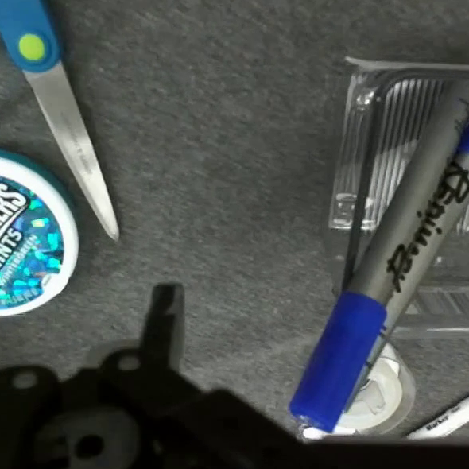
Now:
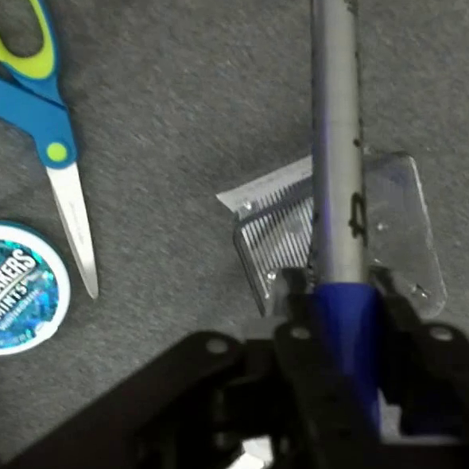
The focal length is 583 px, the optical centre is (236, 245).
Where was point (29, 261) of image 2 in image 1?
[18, 198]
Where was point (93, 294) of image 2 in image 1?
[113, 235]
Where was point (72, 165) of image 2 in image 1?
[57, 65]
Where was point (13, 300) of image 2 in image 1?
[8, 249]
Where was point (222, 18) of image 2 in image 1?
out of view
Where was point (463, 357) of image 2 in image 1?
on the gripper
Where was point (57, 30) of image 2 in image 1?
out of view
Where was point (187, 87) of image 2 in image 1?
out of view
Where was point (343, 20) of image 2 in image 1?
out of view
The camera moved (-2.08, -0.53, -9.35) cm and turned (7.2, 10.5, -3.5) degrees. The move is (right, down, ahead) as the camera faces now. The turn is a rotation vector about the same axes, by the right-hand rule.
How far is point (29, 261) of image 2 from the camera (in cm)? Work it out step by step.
Same point in image 1: (18, 198)
Lens distortion: small
Without the rotation = (18, 198) rotated by (-7.2, -10.5, 3.5) degrees = (-112, 253)
Disparity in x = -112 - 29 = -141 px
Pixels from centre = -112 - 236 = -348 px
Depth = (focal length × move right - pixels from centre × move ahead) / disparity = (583 × (-2.08) - (-348) × (-9.35)) / (-141) = (-1212.64 - 3253.8) / (-141) = -4466.44 / (-141) = 31.7 cm
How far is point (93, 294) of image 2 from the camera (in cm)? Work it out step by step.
Same point in image 1: (113, 235)
Lens distortion: small
Without the rotation = (113, 235) rotated by (-7.2, -10.5, 3.5) degrees = (-7, 299)
Disparity in x = -7 - 93 = -100 px
Pixels from centre = -7 - 236 = -243 px
Depth = (focal length × move right - pixels from centre × move ahead) / disparity = (583 × (-2.08) - (-243) × (-9.35)) / (-100) = (-1212.64 - 2272.05) / (-100) = -3484.69 / (-100) = 34.8 cm
